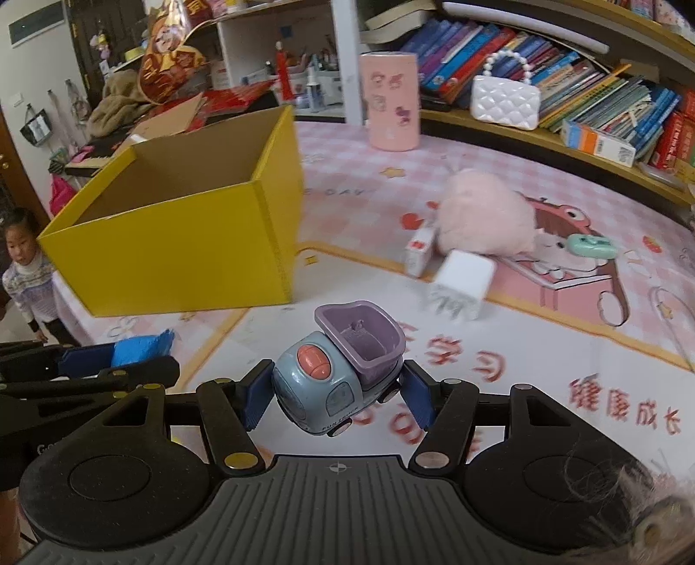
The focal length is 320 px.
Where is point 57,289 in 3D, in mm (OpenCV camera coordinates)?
(-399, 1, 338)

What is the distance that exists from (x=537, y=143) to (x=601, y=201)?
15.3 centimetres

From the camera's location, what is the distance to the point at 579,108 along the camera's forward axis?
392mm

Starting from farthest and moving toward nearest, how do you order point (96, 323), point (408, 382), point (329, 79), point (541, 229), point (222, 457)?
point (329, 79) → point (541, 229) → point (96, 323) → point (408, 382) → point (222, 457)

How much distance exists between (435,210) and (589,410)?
268 mm

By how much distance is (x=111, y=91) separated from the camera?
867 millimetres

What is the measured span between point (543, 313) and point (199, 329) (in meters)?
0.302

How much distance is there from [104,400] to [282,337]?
0.163 metres

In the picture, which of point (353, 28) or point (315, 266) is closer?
point (315, 266)

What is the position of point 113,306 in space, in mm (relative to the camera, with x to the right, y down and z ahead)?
(-228, 18, 275)

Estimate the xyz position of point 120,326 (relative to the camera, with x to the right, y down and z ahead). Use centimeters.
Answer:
(-21.9, 3.8, 27.7)

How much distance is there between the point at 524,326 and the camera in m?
0.234

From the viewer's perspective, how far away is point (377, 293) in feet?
0.906

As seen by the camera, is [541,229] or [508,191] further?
[541,229]

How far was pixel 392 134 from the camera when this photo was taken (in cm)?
46.2

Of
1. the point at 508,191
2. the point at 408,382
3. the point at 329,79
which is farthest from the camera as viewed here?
the point at 329,79

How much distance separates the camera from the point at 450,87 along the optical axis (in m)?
0.511

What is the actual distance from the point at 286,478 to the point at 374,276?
0.249m

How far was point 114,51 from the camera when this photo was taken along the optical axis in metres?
1.149

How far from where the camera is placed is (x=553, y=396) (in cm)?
18.8

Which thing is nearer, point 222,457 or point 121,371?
point 222,457

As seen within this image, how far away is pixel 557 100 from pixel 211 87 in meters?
1.004

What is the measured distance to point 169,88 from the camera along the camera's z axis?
74.2 cm
